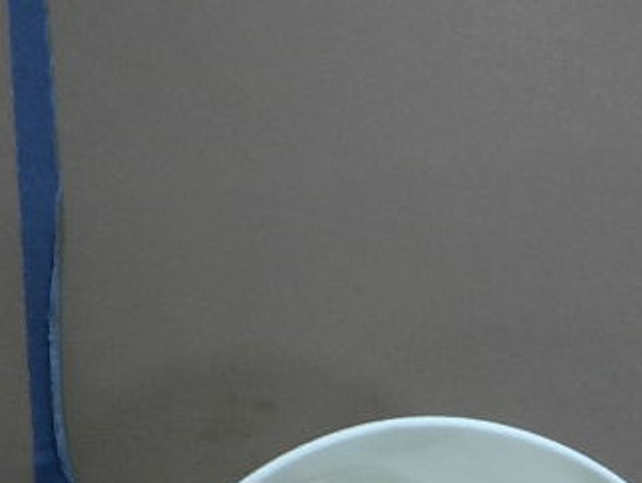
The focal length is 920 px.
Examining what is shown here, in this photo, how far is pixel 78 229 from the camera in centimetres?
22.2

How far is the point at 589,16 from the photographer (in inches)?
10.00

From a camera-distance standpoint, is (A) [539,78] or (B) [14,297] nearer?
(B) [14,297]

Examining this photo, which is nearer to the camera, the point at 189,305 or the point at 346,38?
the point at 189,305

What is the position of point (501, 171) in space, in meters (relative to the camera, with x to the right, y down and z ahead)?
(0.047, -0.018, 0.240)

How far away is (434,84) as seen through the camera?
24.3 cm

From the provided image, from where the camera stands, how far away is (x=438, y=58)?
245mm

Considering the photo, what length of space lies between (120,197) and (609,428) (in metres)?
0.131

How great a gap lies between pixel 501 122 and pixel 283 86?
58 millimetres

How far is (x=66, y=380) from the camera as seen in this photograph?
21.3cm

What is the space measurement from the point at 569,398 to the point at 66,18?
0.158 metres

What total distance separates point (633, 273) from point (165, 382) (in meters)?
0.120

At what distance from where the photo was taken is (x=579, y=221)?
0.785 ft

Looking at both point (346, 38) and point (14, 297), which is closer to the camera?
point (14, 297)

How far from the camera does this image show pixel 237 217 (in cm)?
22.8

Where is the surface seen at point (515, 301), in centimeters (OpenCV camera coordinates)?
(4.8, 1.5, 23.2)

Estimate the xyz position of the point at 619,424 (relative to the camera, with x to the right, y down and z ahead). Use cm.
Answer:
(7.2, 4.4, 22.8)

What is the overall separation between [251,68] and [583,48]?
9.1 centimetres

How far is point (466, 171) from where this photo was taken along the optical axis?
9.38 inches

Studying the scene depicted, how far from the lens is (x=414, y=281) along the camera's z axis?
0.754 feet

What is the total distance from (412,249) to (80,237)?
8.1 centimetres
